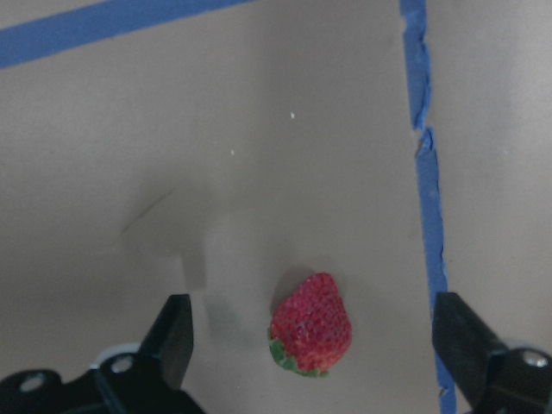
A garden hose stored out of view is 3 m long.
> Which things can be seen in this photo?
Strawberry, blue tape, black gripper fingers, greyish surface
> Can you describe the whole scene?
A red strawberry with a green leafy end lies on a plain greyish surface between two black gripper fingers. Strips of blue tape run across the upper left and down the right side. A few small pale specks are also visible on the surface.
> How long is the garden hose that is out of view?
The garden hose is 3 m long.
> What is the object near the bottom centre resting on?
A plain greyish surface
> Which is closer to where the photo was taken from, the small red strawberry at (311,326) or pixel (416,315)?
The small red strawberry at (311,326).
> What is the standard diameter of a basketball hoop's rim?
About 46 cm (18 inches)
